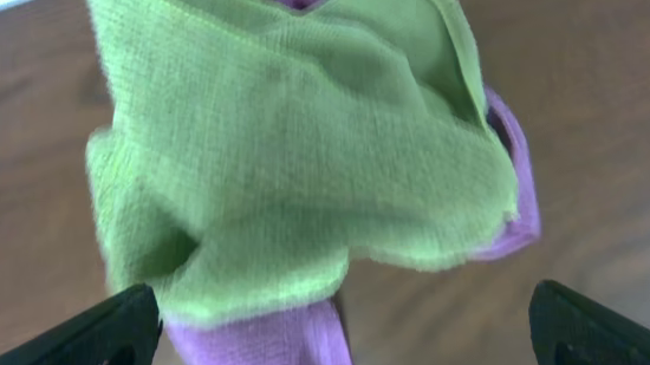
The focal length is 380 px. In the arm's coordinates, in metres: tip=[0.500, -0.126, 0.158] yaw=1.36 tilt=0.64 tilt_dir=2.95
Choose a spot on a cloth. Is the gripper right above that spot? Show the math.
Cloth: pixel (299, 151)
Going straight down, the gripper lands at: (341, 277)
Gap right in the picture ≈ -0.015 m
Gap up in the picture ≈ 0.053 m
Picture right, in the arm's axes = (cos(yaw), sin(yaw)) = (cos(1.36), sin(1.36)) = (0.209, 0.978)
Picture up, in the arm's axes = (-sin(yaw), cos(yaw)) = (-0.978, 0.209)
Move = gap right * picture right + gap up * picture up = -0.015 * (0.209, 0.978) + 0.053 * (-0.978, 0.209) = (-0.055, -0.004) m
Target = tip + move = (0.500, -0.126) + (-0.055, -0.004) = (0.445, -0.130) m
Length of the move = sqrt((-0.055)^2 + (-0.004)^2) = 0.055 m
Lined up (within 0.02 m)? 0.055 >= 0.02, so no
